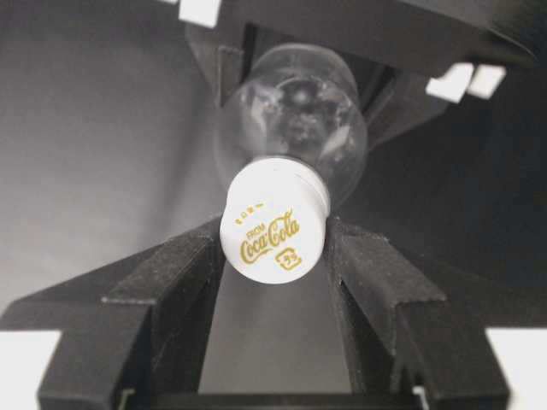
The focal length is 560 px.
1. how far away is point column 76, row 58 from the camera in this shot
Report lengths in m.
0.322 metres
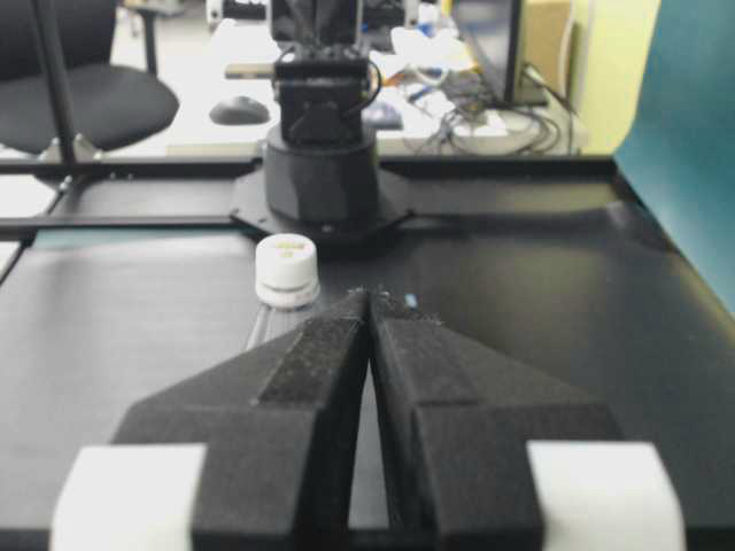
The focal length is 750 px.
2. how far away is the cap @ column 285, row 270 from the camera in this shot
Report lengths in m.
0.367 metres
